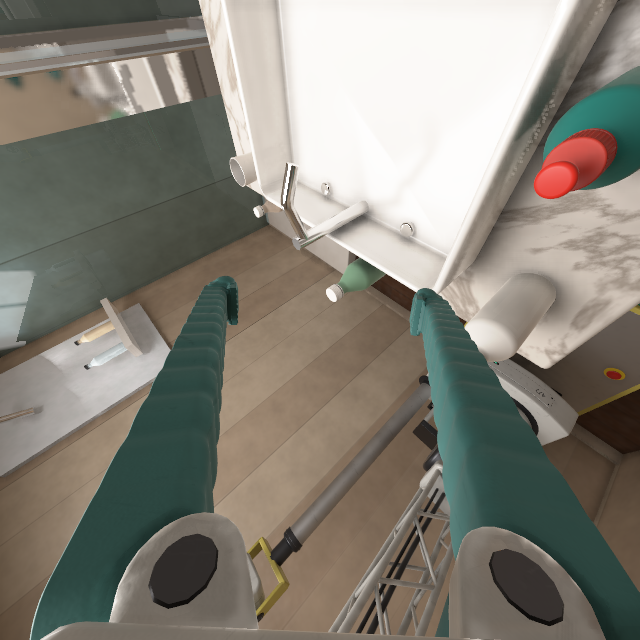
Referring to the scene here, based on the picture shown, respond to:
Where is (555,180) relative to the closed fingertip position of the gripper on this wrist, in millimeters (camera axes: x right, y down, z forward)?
(141, -67, -136)

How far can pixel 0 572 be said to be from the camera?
1.084m

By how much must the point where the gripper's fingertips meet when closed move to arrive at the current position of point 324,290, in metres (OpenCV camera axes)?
(0.028, -0.203, 1.709)

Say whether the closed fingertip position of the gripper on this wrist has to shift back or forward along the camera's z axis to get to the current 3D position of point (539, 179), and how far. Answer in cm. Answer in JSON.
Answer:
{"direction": "back", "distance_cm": 13.0}

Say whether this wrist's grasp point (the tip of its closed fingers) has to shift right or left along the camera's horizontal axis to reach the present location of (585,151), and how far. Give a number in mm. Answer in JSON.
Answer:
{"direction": "right", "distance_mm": 165}

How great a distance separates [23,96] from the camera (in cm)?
57.7

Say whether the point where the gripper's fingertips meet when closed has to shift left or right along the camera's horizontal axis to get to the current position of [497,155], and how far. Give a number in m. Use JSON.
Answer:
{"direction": "right", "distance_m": 0.165}

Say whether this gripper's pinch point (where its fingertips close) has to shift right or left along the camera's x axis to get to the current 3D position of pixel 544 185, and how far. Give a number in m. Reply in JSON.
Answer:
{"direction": "right", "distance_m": 0.139}

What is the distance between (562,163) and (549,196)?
1.9 centimetres

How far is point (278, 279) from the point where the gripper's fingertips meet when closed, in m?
1.849

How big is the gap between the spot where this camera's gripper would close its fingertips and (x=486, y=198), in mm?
209

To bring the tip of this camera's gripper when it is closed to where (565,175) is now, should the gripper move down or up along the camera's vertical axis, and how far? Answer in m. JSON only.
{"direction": "up", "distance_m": 0.068}

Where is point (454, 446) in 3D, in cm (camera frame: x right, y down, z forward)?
(4.5, 4.2, 8.9)

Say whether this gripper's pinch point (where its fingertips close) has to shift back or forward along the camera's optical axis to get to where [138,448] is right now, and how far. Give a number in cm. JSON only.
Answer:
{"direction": "back", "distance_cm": 23.5}

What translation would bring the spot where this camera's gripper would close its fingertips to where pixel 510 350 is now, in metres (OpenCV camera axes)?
(0.230, 0.057, 0.028)

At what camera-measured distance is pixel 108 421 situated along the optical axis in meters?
1.448

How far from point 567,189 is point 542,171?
1.8 centimetres

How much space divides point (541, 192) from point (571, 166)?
0.018m

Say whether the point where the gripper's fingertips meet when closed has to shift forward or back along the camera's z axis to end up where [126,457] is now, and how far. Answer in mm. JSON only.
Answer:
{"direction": "back", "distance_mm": 238}

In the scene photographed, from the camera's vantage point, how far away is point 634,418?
114.7 centimetres
